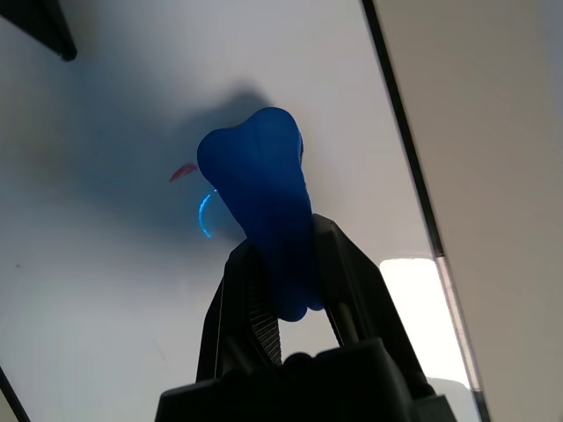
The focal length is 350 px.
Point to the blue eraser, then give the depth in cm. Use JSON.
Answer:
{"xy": [259, 198], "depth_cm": 12.0}

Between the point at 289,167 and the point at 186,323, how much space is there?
11.3 cm

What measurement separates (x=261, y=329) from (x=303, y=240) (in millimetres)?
35

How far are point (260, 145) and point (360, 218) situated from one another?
7.5 centimetres

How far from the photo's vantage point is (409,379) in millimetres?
68

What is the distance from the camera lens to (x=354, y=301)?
0.283 ft

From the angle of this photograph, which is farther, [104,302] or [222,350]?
[104,302]

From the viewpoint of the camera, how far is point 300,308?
0.124 metres

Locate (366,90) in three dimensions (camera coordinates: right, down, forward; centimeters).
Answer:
(4.0, -5.3, 15.3)

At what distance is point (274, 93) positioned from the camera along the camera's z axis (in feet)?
0.496

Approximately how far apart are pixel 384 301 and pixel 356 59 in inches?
4.24

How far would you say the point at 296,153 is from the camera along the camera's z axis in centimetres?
12.2

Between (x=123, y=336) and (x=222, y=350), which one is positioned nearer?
(x=222, y=350)

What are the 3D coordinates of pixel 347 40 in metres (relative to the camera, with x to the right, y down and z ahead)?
(0.030, -0.072, 0.145)

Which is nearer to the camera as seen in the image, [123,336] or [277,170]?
[277,170]

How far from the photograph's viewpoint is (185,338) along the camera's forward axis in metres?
0.188

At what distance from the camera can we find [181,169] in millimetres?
159

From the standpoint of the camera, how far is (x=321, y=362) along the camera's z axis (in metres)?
0.063
